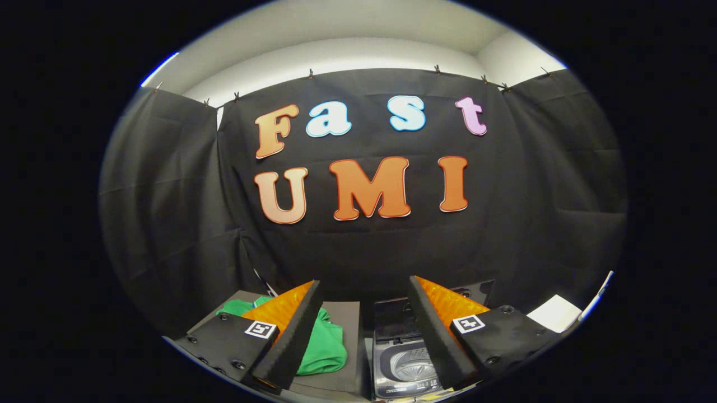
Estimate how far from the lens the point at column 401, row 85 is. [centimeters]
83.9 centimeters
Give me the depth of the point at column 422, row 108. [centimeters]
84.3 centimeters
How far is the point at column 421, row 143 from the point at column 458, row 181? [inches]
11.7 inches
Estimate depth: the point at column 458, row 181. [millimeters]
859 millimeters
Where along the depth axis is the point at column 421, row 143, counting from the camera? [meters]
0.854 meters
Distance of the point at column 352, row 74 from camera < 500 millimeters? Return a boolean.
false
